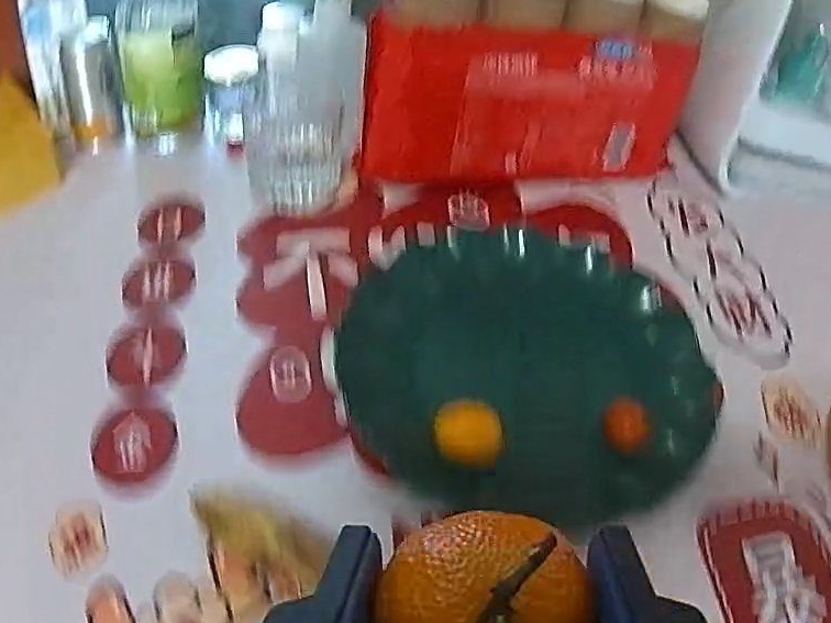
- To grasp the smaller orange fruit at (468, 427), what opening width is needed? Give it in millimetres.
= 38
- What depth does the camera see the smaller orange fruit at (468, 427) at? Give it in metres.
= 0.37
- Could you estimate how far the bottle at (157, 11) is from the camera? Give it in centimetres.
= 46
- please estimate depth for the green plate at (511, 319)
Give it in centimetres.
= 46
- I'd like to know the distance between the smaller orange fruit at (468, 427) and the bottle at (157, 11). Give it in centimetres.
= 43
